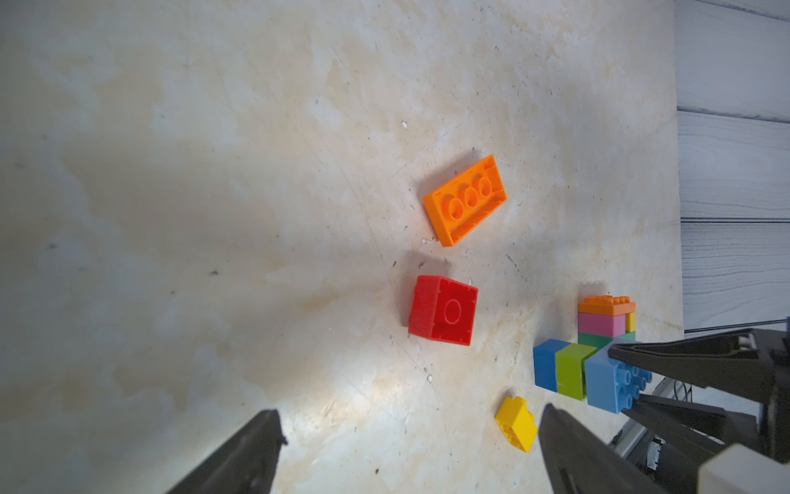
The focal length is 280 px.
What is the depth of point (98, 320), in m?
0.089
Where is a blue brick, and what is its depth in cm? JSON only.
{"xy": [544, 352], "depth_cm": 22.8}
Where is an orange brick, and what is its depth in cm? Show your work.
Position in the image: (462, 203)
Edge pixels: (454, 179), (481, 222)
Apparent size = √((481 − 454)² + (222 − 179)²) = 51 px
Real size ≈ 3.1 cm
Distance = focal length × real size / apparent size = 280 × 3.1 / 51 = 17.0 cm
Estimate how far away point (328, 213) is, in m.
0.133
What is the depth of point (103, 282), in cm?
9.0
